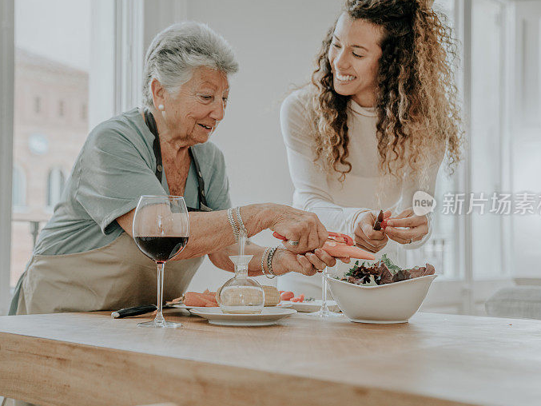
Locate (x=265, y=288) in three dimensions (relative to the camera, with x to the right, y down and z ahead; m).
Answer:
(-0.01, 0.20, 1.60)

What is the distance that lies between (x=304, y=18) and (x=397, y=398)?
3.49 meters

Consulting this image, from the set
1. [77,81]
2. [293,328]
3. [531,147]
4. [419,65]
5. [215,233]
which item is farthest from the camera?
[531,147]

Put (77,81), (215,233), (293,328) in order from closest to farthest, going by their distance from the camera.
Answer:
(293,328) < (215,233) < (77,81)

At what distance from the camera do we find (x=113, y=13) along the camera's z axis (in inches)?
134

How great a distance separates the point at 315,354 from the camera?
957mm

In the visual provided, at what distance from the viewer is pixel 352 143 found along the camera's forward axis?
2.45 metres

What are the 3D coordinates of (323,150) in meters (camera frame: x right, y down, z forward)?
(0.18, -0.18, 2.36)

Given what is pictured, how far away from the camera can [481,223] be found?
590 cm

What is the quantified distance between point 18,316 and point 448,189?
4.48 metres

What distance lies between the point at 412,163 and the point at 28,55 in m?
1.77

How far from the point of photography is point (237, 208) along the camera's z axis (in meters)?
1.66

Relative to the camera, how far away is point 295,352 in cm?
98

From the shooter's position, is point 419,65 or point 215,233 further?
point 419,65

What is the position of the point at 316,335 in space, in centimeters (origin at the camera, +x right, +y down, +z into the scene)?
(8, 23, 118)

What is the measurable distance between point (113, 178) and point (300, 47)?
248 centimetres

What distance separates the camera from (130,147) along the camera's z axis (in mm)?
1751

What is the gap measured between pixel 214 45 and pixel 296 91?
2.55 ft

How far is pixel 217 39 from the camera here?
1917 mm

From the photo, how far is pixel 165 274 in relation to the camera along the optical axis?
180 cm

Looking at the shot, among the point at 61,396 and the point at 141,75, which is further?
the point at 141,75

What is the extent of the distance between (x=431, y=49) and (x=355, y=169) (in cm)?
50

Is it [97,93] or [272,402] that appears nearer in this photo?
[272,402]
